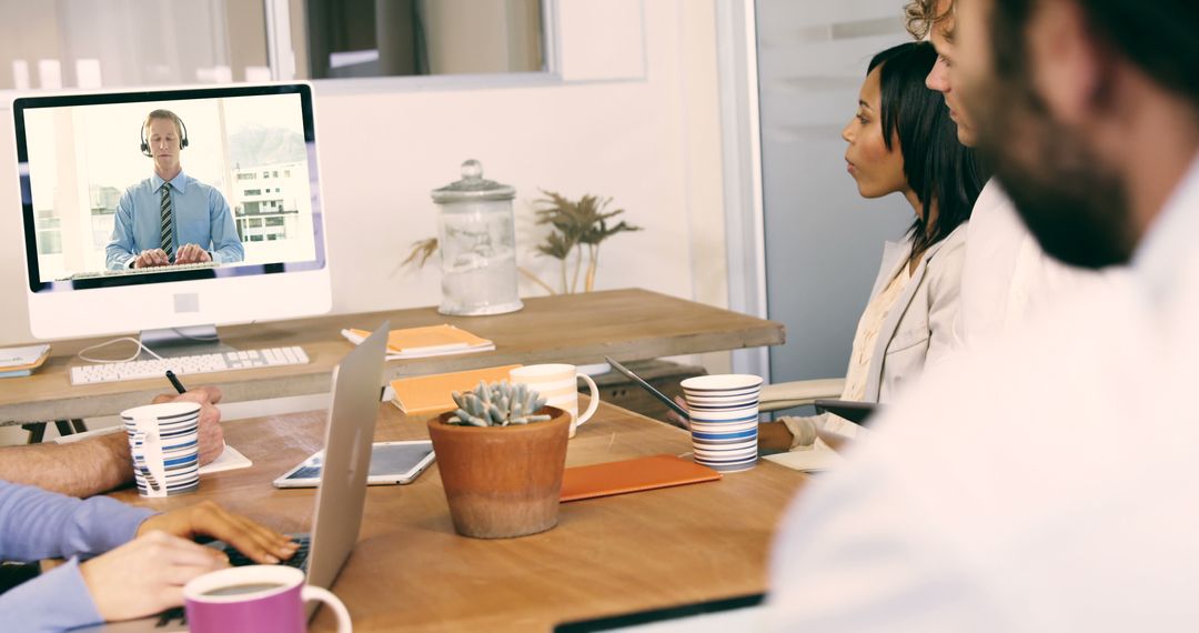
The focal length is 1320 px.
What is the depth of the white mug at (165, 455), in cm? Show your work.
Endpoints: (161, 403), (161, 497)
Real span ≈ 11.7 cm
Span in the image = 497 − 403 = 94 px
Distance = focal length × real span / span in the image = 1320 × 11.7 / 94 = 164.3 cm
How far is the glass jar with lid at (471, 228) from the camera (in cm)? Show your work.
Endpoints: (471, 159), (481, 316)
Real span ≈ 38.6 cm
Span in the image = √((481 − 471)² + (316 − 159)²) = 157 px
Distance = focal length × real span / span in the image = 1320 × 38.6 / 157 = 324.5 cm
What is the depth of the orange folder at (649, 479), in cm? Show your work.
Endpoints: (559, 493), (717, 471)
Real span ≈ 18.8 cm
Span in the image = √((717 − 559)² + (493 − 471)²) = 160 px
Distance = focal length × real span / span in the image = 1320 × 18.8 / 160 = 155.1 cm
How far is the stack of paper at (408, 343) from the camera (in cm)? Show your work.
Endpoints: (341, 331), (494, 348)
Real span ≈ 32.4 cm
Span in the image = √((494 − 341)² + (348 − 331)²) = 154 px
Distance = focal length × real span / span in the image = 1320 × 32.4 / 154 = 277.7 cm
